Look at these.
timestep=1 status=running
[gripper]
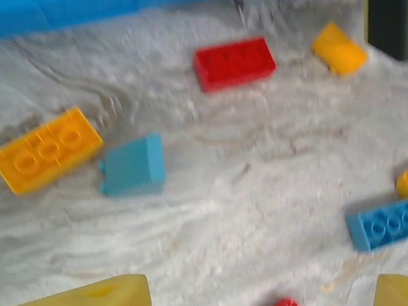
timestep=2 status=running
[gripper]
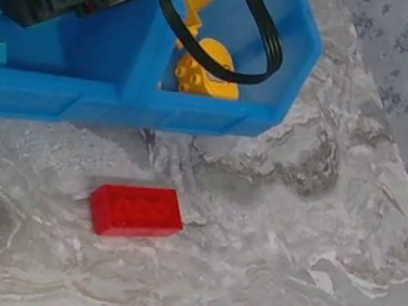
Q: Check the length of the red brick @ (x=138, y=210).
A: around 6.8 cm
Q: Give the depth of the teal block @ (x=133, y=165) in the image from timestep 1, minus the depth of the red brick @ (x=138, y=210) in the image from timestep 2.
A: -15.8 cm
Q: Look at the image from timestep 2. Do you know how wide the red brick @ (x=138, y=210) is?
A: around 3.6 cm
